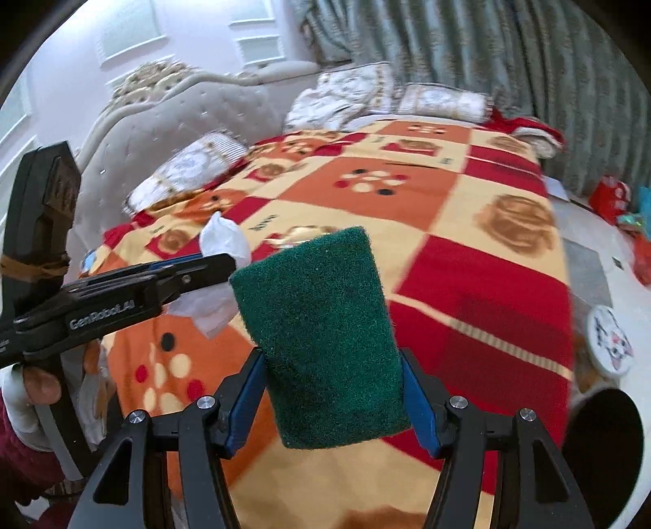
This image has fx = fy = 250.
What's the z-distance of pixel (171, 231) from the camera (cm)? Around 72.4 centimetres
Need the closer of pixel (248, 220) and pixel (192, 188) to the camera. Pixel (248, 220)
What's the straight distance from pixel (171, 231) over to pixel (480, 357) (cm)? Around 89.5 centimetres
